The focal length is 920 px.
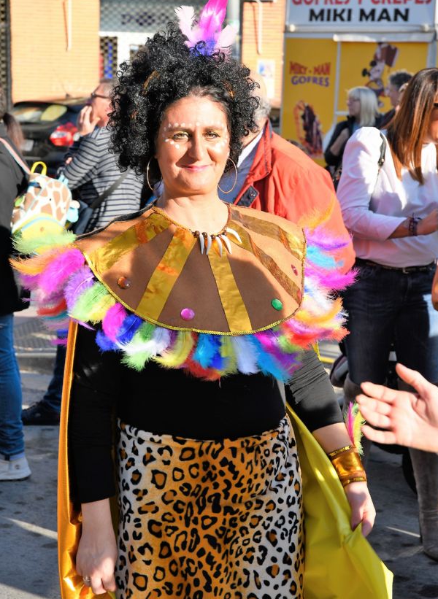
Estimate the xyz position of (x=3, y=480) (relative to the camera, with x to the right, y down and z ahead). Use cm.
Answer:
(-115, 96, 491)

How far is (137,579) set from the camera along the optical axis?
2.28 m

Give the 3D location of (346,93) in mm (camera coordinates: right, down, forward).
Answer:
(1594, -2575, 11528)

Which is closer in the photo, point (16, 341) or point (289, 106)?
point (16, 341)

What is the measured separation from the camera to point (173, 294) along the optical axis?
2308 millimetres

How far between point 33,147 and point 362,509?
13.1m

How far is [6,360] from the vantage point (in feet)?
15.9

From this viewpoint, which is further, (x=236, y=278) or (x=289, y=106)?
(x=289, y=106)

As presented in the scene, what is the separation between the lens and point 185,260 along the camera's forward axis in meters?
2.36

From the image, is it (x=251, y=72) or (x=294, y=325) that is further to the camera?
(x=251, y=72)

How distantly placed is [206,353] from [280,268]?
14.4 inches

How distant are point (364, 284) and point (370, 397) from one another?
6.74ft

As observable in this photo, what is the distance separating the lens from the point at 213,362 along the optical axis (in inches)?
88.6

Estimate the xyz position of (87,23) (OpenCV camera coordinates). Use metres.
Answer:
(-2.98, -6.27, 20.99)

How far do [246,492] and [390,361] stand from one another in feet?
9.33

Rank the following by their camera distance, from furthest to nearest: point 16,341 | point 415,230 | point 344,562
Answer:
point 16,341
point 415,230
point 344,562

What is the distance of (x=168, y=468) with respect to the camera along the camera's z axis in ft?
7.43

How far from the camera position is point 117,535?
2369 mm

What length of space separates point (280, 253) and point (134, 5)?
1969cm

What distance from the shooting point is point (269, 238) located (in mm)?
2531

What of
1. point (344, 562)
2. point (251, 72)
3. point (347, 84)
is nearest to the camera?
point (344, 562)

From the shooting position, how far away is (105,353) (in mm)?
2270

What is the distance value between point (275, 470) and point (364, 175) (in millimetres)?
1987
